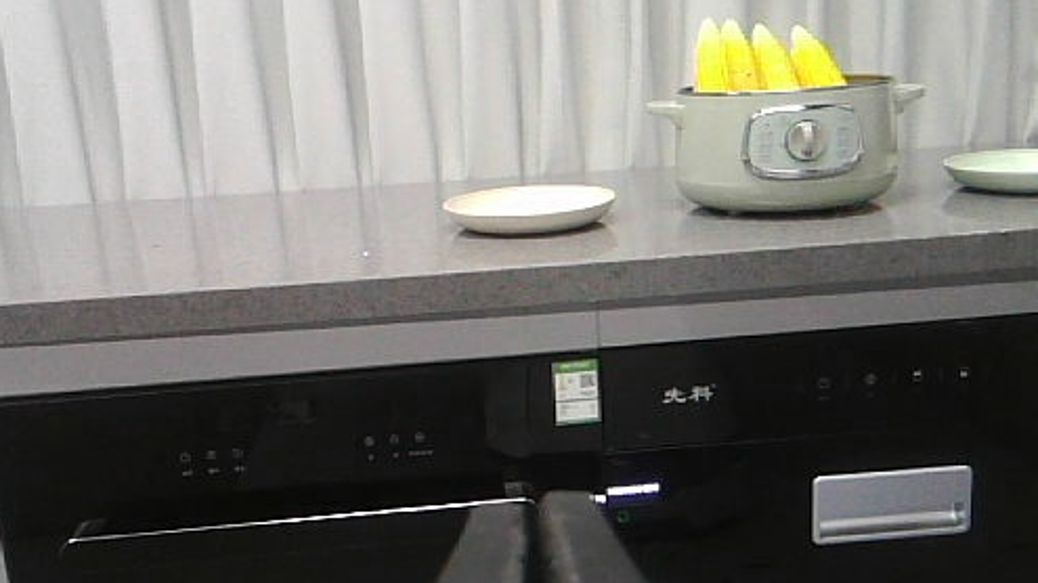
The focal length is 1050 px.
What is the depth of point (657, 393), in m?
1.027
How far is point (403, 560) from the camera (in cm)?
104.4
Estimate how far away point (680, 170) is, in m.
1.182
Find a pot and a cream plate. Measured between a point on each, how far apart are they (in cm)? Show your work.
Pot: at (810, 149), depth ≈ 106.2 cm
Cream plate: at (516, 219), depth ≈ 109.0 cm
Difference across the image ≈ 30.4 cm
Depth difference = 109.0 − 106.2 = 2.8 cm
Straight-line distance = √(difference across the image² + depth difference²) = √(30.4² + 2.8²) = 30.5 cm
